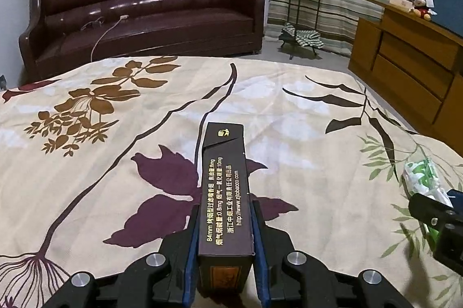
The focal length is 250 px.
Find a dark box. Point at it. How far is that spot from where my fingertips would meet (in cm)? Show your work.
Where the fingertips would meet: pixel (224, 215), depth ≈ 13.1 cm
Dark box: pixel (224, 215), depth ≈ 10.2 cm
Ahead = object depth − fingertip depth = 10.2 − 13.1 = -2.9 cm
Right of the fingertips ≈ 0.0 cm
Down from the fingertips ≈ -0.8 cm
Distance = √(ahead² + right² + down²) = √((-2.9)² + 0.0² + (-0.8)²) = 3.0 cm
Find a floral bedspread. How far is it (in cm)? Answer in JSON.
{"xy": [69, 173], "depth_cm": 18.4}
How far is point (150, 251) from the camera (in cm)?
13.9
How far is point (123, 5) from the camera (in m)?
1.651
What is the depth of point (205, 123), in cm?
23.3
